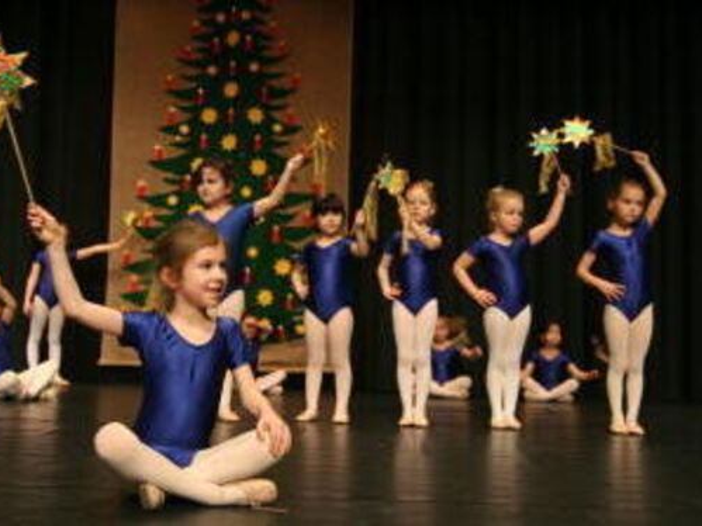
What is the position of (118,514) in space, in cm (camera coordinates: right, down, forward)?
(-60, 65, 261)

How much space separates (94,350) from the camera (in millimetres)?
9017

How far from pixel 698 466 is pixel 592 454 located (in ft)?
1.47

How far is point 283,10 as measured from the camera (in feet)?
30.6

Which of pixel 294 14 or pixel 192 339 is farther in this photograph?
pixel 294 14

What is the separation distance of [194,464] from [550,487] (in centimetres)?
120

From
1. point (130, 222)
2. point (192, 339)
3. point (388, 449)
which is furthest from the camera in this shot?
point (130, 222)

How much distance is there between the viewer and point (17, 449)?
383 cm

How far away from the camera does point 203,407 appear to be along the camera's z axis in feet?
9.52

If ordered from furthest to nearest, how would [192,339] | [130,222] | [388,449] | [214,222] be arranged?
1. [130,222]
2. [214,222]
3. [388,449]
4. [192,339]

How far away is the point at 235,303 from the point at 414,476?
2.06 m

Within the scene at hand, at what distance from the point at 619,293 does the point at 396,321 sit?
3.88ft

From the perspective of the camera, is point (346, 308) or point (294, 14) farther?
point (294, 14)

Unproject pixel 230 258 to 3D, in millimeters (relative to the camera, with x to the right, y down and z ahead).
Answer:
(-600, -24, 5040)

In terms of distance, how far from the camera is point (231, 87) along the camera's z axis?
362 inches

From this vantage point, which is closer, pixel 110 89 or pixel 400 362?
pixel 400 362

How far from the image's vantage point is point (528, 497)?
3.09 meters

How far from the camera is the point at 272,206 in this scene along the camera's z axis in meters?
4.87

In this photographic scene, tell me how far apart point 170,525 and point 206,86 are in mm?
7171

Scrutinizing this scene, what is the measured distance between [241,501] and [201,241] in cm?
72

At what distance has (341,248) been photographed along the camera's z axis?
18.5 feet

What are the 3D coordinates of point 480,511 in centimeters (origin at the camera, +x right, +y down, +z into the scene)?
(36, 68, 281)

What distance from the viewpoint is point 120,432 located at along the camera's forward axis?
8.64 feet
